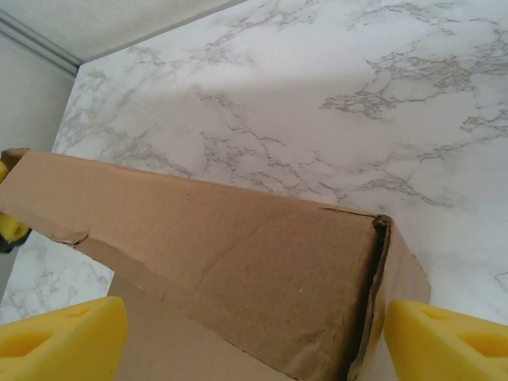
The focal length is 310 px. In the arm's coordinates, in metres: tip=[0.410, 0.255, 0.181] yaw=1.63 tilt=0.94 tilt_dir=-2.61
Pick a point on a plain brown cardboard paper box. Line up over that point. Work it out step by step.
Plain brown cardboard paper box: at (246, 285)
Where the gripper would land: (258, 313)
Gap right in the picture ≈ -0.004 m
Gap up in the picture ≈ 0.009 m
Picture right, in the arm's axes = (cos(yaw), sin(yaw)) = (cos(1.63), sin(1.63)) = (-0.059, 0.998)
Picture up, in the arm's axes = (-sin(yaw), cos(yaw)) = (-0.998, -0.059)
Move = gap right * picture right + gap up * picture up = -0.004 * (-0.059, 0.998) + 0.009 * (-0.998, -0.059) = (-0.009, -0.005) m
Target = tip + move = (0.410, 0.255) + (-0.009, -0.005) = (0.401, 0.250) m
Length of the move = sqrt((-0.009)^2 + (-0.005)^2) = 0.010 m
Lined up already (within 0.02 m)? 0.010 < 0.02, so yes
